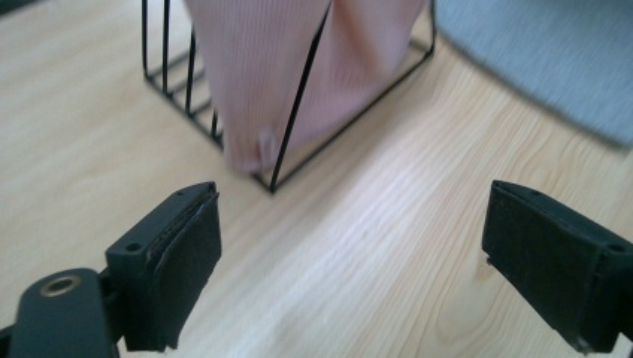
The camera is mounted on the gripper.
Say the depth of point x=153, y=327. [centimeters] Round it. 6 centimeters.
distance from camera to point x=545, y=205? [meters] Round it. 0.08 meters.
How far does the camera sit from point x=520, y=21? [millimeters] 299 millimeters.
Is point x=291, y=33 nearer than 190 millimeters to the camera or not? Yes.
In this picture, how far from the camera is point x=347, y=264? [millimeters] 189 millimeters.
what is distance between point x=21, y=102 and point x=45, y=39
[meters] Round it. 0.08 meters.
